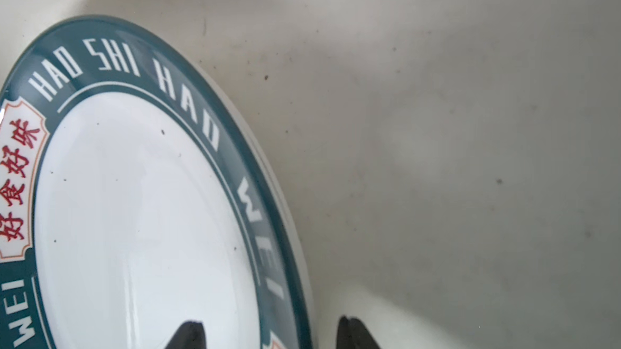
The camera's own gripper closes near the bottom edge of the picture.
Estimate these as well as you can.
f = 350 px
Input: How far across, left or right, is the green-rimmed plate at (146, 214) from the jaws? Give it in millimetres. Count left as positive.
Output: 48
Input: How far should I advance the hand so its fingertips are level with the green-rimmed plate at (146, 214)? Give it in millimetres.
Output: 53
